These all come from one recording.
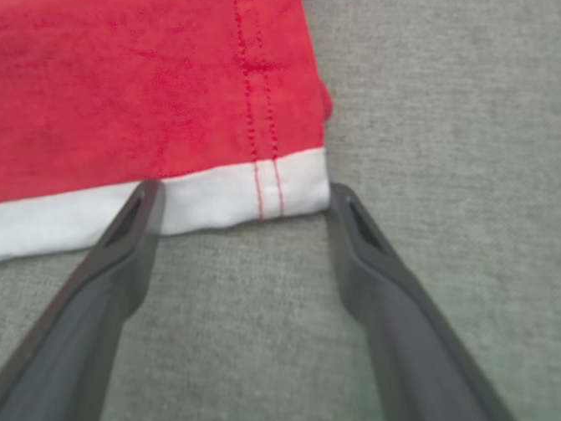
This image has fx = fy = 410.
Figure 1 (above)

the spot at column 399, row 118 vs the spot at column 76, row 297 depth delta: 1.7 inches
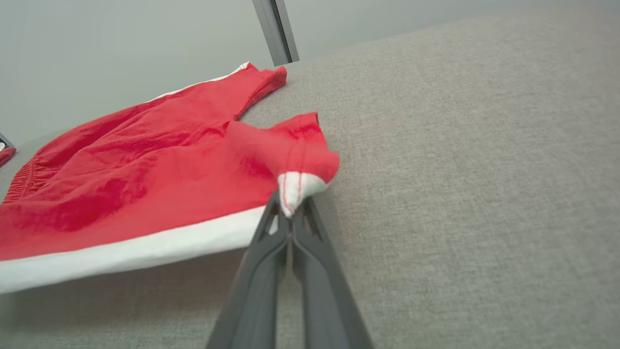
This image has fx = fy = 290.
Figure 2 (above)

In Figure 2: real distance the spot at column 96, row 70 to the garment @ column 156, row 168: 27.5 inches
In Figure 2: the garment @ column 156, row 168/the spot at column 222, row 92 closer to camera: the garment @ column 156, row 168
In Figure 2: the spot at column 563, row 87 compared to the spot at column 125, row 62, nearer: the spot at column 563, row 87
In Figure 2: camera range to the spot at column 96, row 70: 27.5 inches
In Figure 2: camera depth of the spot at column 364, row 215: 6.5 inches
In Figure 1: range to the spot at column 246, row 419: 3.4 inches
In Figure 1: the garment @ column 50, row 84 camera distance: 4.0 inches
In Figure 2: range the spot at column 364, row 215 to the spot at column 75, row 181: 9.2 inches
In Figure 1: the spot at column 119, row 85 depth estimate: 4.1 inches
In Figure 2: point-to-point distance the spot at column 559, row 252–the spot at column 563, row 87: 5.6 inches
